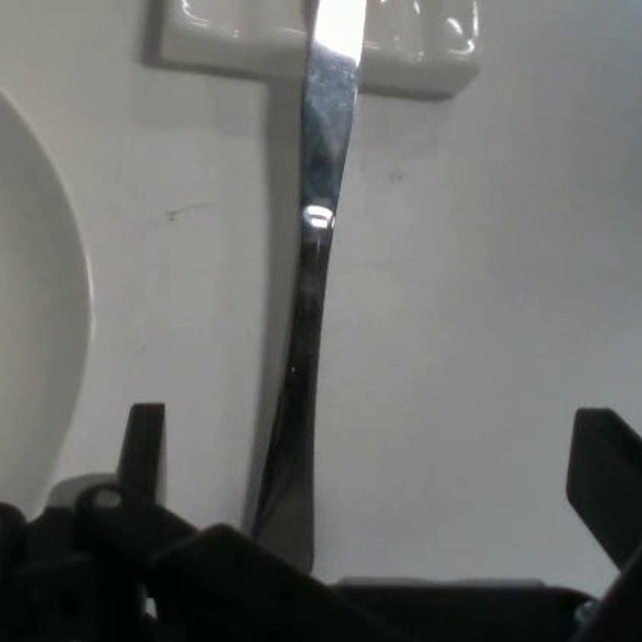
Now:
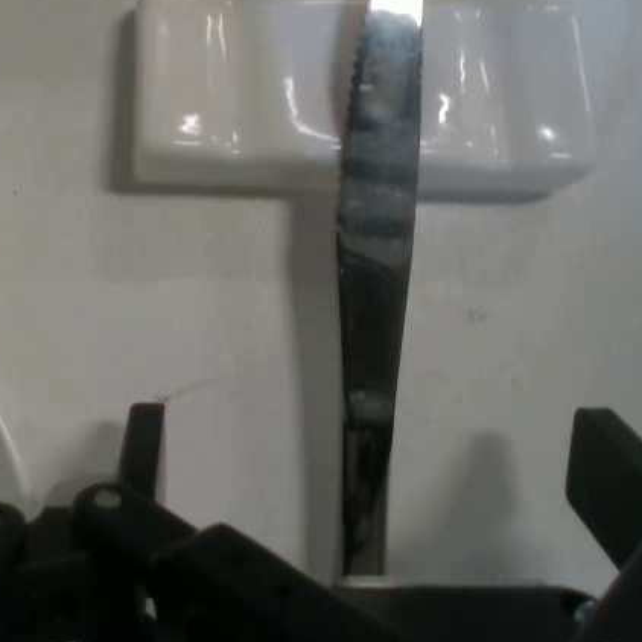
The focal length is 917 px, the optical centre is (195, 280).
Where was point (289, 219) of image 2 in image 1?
[268, 98]
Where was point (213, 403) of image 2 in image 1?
[207, 219]
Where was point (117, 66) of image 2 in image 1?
out of view
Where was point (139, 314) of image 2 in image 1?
[158, 153]
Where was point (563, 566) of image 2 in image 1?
[445, 350]
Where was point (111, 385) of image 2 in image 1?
[136, 199]
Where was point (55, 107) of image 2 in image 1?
[106, 4]
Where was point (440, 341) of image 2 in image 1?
[369, 191]
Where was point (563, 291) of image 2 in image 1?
[459, 164]
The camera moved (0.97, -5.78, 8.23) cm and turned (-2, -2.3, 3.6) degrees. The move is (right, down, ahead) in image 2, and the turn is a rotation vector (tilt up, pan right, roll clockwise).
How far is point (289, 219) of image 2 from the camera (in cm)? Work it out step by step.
Match in image 1: (268, 98)
Lens distortion: small
With the camera's turn undone = (268, 98) rotated by (2, 2.3, -3.6) degrees = (293, 58)
Shift in y = 58 - 219 = -161 px
Pixels from centre = 58 - 280 = -222 px
Depth = (focal length * move down - pixels from centre * move ahead) / shift = (917 * (-5.78) - (-222) * 8.23) / (-161) = (-5300.26 - (-1827.06)) / (-161) = -3473.2 / (-161) = 21.6 cm
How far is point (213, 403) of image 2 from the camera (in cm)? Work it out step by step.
Match in image 1: (207, 219)
Lens distortion: small
With the camera's turn undone = (207, 219) rotated by (2, 2.3, -3.6) degrees = (239, 185)
Shift in y = 185 - 403 = -218 px
Pixels from centre = 185 - 280 = -95 px
Depth = (focal length * move down - pixels from centre * move ahead) / shift = (917 * (-5.78) - (-95) * 8.23) / (-218) = (-5300.26 - (-781.85)) / (-218) = -4518.41 / (-218) = 20.7 cm
